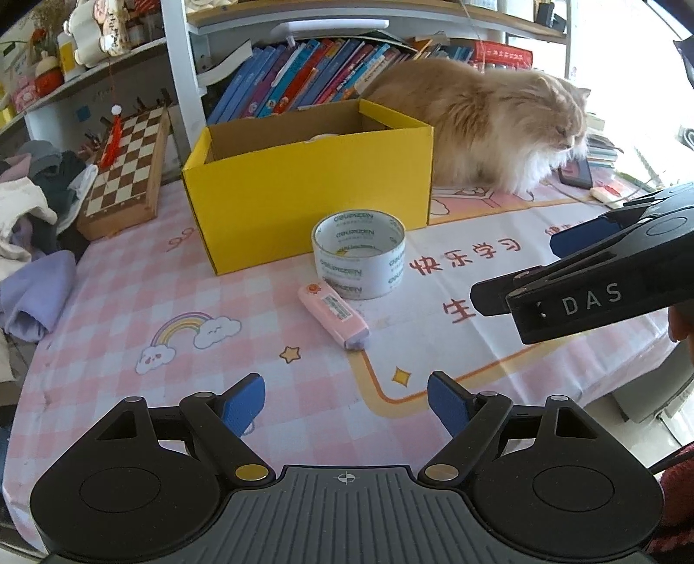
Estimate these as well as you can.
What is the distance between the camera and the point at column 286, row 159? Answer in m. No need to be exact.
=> The range from the camera to the point at column 286, row 159 is 0.25 metres.
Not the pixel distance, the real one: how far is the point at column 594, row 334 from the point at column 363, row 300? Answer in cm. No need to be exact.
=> The Euclidean distance from the point at column 594, row 334 to the point at column 363, row 300 measures 22 centimetres.
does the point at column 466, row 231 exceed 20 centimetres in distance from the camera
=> yep
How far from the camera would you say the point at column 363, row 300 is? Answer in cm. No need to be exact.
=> Seen from the camera, the point at column 363, row 300 lies at a depth of 28 centimetres.
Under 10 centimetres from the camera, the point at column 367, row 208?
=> nope
